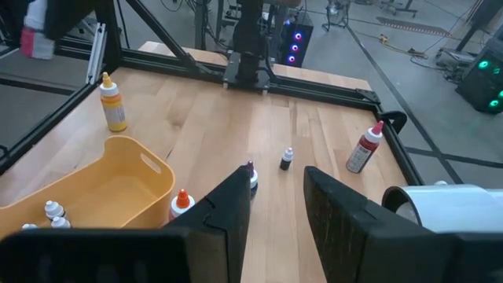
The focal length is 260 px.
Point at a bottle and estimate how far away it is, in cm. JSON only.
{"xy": [369, 141], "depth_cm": 47.5}
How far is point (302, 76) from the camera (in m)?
0.808
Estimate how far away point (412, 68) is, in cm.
345.1
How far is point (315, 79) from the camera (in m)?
0.806
